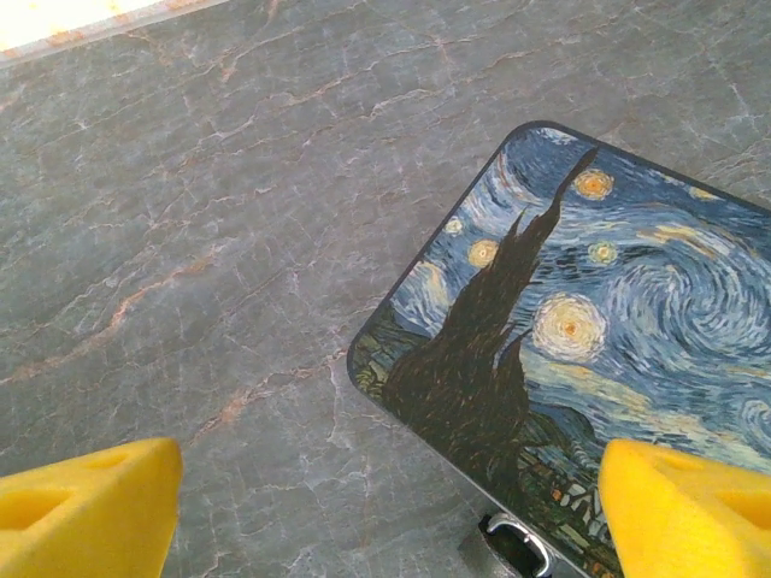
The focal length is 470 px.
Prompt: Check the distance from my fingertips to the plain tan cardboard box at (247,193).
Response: can't see any plain tan cardboard box

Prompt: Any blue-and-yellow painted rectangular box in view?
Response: yes

